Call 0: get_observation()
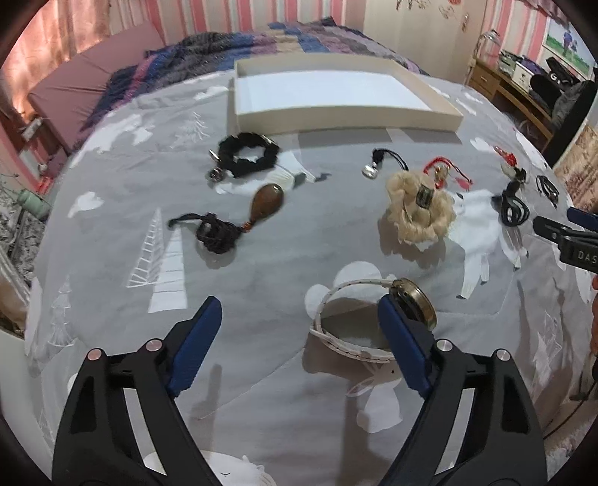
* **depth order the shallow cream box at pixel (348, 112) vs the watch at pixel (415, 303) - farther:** The shallow cream box.
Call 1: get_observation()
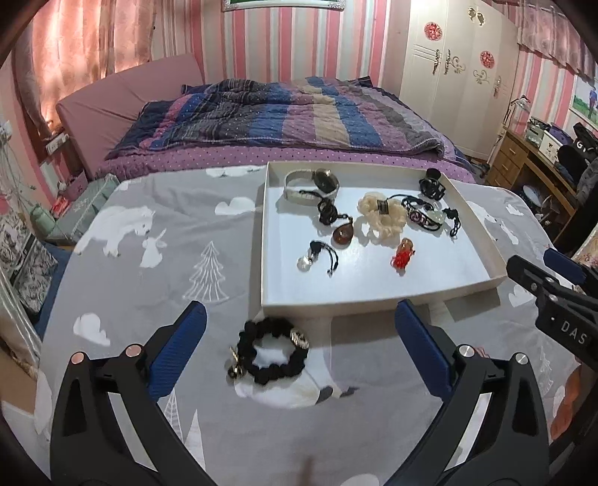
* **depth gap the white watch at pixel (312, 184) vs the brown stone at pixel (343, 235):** 0.082 m.
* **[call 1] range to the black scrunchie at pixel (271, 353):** 0.192 m.
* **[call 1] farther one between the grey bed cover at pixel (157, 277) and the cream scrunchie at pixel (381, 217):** The cream scrunchie.
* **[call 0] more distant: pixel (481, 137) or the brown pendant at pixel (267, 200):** Pixel (481, 137).
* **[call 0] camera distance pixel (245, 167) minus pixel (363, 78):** -0.146 m.
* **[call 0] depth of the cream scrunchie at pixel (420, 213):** 0.184 m.
